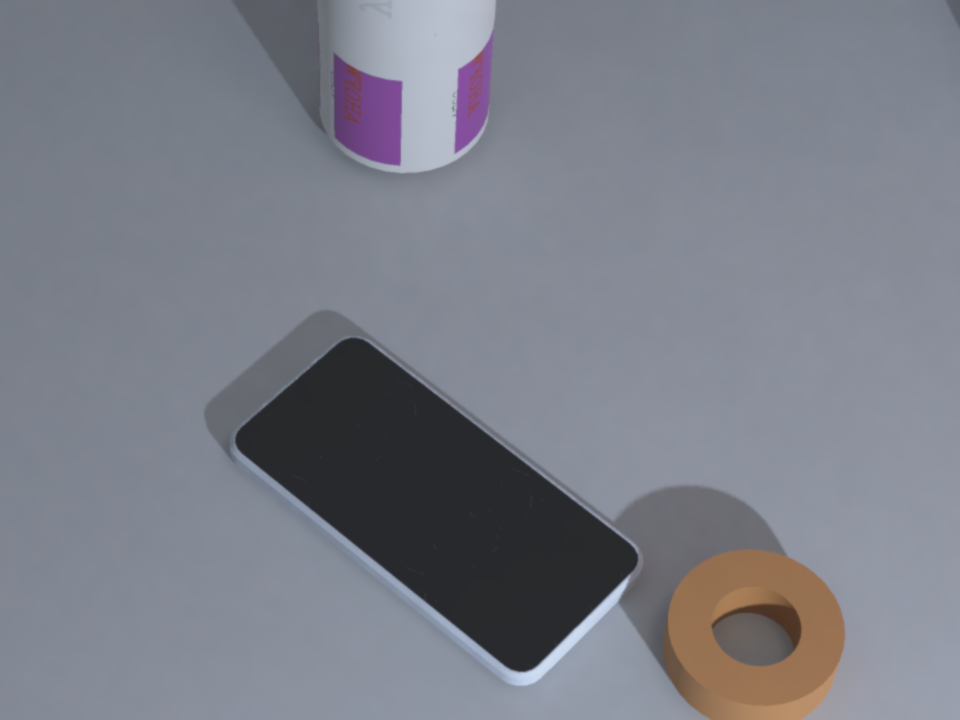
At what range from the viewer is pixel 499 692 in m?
0.945

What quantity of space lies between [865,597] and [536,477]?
12.8 cm

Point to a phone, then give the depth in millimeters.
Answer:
[437,509], 978 millimeters

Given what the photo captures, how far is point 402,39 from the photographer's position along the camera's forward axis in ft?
3.292

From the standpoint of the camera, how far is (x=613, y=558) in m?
0.969

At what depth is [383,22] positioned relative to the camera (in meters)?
0.997

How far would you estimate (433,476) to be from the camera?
3.234 ft

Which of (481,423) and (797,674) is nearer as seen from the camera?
(797,674)

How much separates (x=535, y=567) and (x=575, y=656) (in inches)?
1.41

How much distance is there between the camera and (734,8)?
113.5 centimetres

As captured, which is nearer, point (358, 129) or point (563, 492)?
point (563, 492)

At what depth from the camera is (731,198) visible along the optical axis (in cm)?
107.6

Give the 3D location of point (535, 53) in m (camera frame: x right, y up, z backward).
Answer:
(0.023, 0.128, -1.116)

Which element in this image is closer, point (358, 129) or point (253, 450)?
point (253, 450)

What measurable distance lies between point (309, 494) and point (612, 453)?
4.58 inches

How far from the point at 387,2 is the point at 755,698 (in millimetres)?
289

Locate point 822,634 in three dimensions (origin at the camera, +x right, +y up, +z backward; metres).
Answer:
(0.121, -0.097, -0.942)

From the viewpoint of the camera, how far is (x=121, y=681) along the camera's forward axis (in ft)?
3.091
